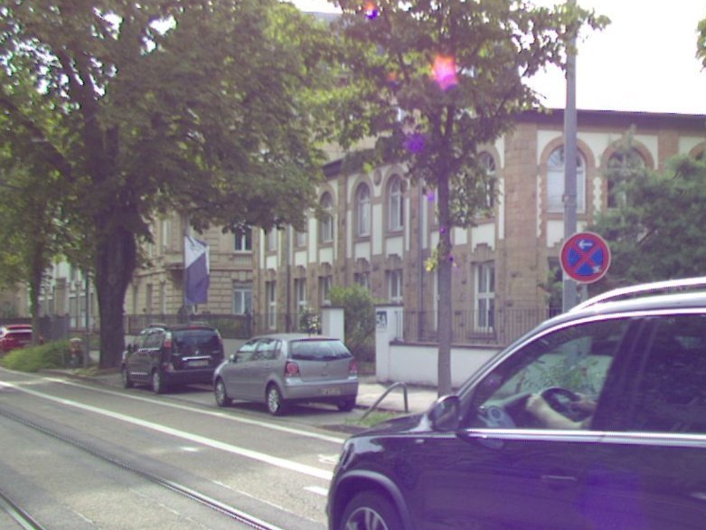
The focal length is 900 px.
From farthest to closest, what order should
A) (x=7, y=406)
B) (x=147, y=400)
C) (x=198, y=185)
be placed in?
1. (x=198, y=185)
2. (x=147, y=400)
3. (x=7, y=406)

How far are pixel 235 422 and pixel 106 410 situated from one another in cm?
368

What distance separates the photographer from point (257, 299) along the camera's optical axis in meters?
44.8

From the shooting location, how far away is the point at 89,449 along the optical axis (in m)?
11.6

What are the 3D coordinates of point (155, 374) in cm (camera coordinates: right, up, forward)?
(-470, -259, 2243)

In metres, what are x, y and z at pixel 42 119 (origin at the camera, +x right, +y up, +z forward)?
(-9.57, 4.36, 29.95)

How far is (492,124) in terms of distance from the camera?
41.9 ft

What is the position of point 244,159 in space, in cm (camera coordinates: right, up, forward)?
(-282, 272, 2476)

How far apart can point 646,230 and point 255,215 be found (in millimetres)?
10159

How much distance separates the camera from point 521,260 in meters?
27.4

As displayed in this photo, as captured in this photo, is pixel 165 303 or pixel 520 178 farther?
pixel 165 303

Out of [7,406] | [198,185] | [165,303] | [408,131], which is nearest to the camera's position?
[408,131]

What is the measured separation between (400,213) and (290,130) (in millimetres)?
8008

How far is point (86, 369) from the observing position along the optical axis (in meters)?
34.6

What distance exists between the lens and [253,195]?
949 inches

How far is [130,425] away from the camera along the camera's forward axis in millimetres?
14772

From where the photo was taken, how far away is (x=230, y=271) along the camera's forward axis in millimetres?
54053

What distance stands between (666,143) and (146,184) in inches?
619

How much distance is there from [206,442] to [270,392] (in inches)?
170

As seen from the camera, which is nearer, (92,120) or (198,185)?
(198,185)

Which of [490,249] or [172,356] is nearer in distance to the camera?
[172,356]

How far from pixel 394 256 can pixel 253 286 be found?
2155 centimetres

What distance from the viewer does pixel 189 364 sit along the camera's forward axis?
21864mm
